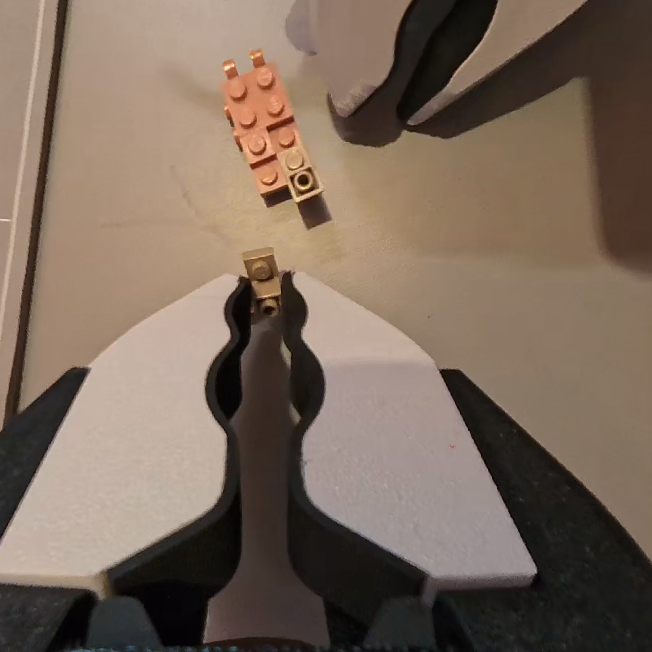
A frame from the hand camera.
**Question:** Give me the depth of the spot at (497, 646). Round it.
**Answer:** 2 inches

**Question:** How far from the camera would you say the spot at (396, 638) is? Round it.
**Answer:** 2 inches

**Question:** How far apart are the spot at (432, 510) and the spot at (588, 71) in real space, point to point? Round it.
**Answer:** 5 inches

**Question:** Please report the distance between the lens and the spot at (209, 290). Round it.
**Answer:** 5 inches

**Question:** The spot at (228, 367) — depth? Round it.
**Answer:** 4 inches

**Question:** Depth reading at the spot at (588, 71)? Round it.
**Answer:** 6 inches

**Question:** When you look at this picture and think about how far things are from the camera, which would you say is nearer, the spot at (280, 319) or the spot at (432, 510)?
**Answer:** the spot at (432, 510)

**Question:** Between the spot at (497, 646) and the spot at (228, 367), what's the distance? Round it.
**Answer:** 2 inches

